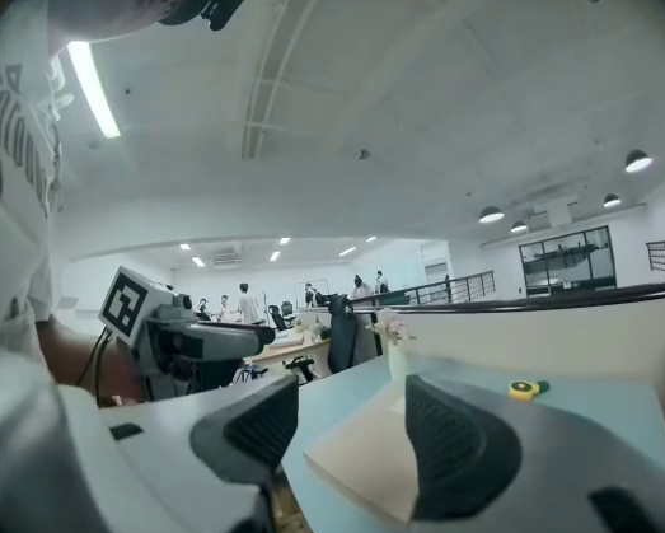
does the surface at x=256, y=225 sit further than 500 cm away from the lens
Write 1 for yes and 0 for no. 0
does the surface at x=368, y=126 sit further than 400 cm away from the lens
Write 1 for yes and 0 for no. 0
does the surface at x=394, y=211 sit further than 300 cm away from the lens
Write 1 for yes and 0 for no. 1
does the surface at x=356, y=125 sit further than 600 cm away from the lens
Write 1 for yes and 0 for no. 0
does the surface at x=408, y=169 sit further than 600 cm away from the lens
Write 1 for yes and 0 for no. 0
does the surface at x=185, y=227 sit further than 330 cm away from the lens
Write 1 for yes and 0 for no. 0
